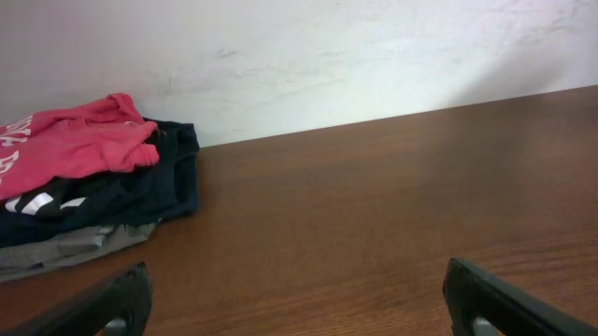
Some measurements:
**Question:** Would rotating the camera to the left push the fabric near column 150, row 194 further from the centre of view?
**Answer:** no

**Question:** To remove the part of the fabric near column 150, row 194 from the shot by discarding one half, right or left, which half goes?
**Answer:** left

